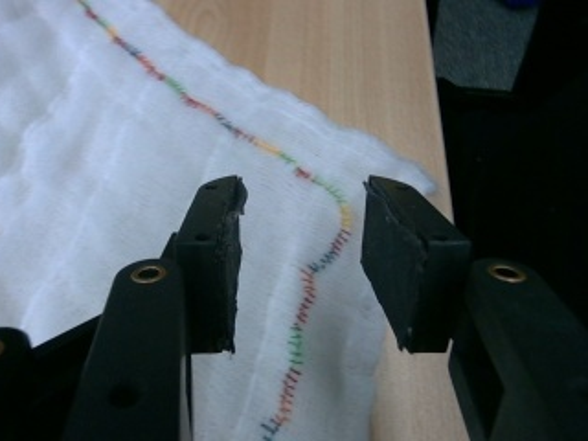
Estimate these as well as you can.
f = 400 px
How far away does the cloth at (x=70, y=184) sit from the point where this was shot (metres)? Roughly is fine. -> approx. 0.17 m
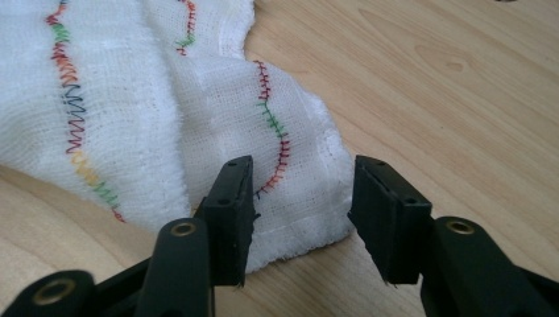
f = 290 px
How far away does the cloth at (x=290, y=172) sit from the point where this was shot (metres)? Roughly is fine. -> approx. 0.10 m
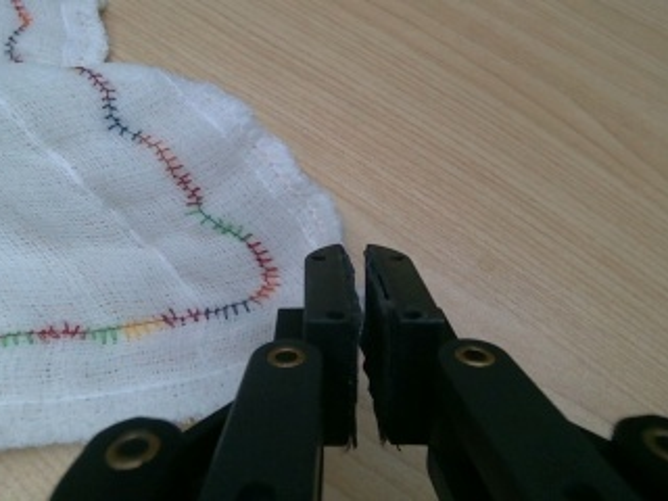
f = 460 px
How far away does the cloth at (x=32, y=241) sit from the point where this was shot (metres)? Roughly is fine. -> approx. 0.12 m
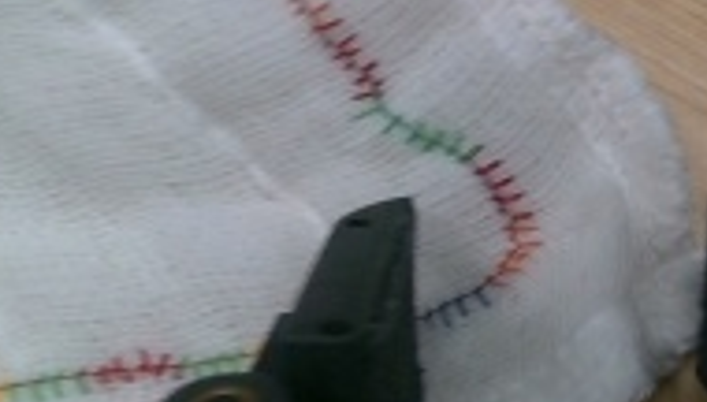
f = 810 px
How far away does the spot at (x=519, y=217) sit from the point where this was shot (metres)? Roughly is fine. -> approx. 0.10 m
